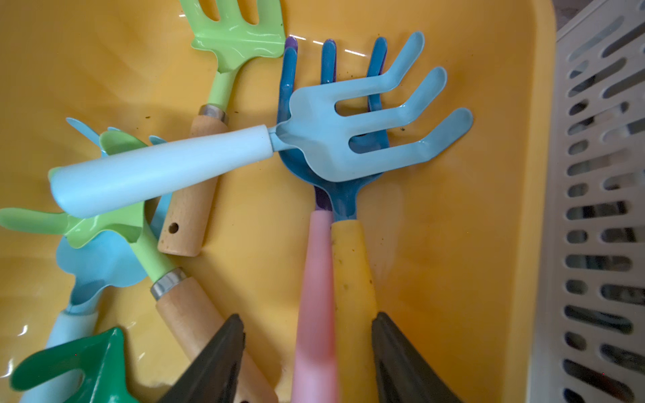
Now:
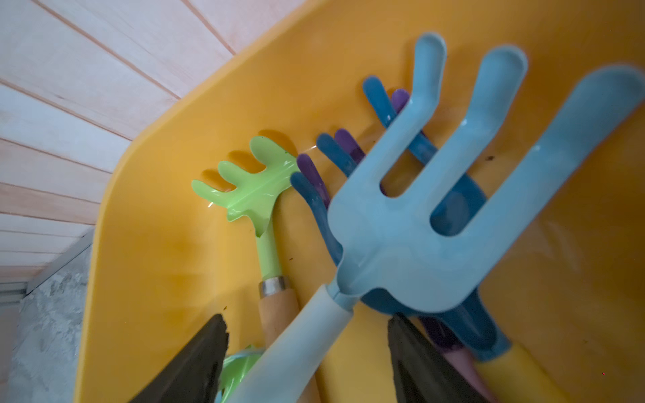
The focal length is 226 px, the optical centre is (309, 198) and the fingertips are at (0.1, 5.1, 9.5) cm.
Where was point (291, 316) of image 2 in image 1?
[223, 131]
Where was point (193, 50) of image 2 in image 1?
out of view
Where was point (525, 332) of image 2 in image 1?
[365, 219]
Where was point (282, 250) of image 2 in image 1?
[231, 100]
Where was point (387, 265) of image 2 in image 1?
[313, 144]
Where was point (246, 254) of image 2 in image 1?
[195, 86]
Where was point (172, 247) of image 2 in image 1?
[121, 23]
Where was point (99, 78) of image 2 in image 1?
out of view
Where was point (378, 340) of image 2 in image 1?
[273, 192]
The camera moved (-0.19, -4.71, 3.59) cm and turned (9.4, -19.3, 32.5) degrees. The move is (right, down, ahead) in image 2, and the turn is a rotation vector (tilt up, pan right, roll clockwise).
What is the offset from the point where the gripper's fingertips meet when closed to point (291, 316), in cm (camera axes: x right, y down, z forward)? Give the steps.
Match in image 1: (223, 131)
Lens distortion: small, but non-square pixels can throw off triangulation
Estimated depth ≈ 12.3 cm
Right of the camera ≈ -1.0 cm
Down from the camera ≈ 6.0 cm
From the fingertips = (right, down, depth) − fingertips = (-1.0, 6.0, 12.3) − (0.1, 5.1, 9.5) = (-1.1, 0.9, 2.8) cm
Would closing now pinch that exact spot? no
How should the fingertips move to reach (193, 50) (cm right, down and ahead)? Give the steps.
Match in image 1: out of view, so can't triangulate
Estimated depth ≈ 17.7 cm
Right of the camera ≈ -9.1 cm
Down from the camera ≈ -10.8 cm
From the fingertips = (right, down, depth) − fingertips = (-9.1, -10.8, 17.7) − (0.1, 5.1, 9.5) = (-9.2, -15.9, 8.2) cm
Would closing now pinch that exact spot? no
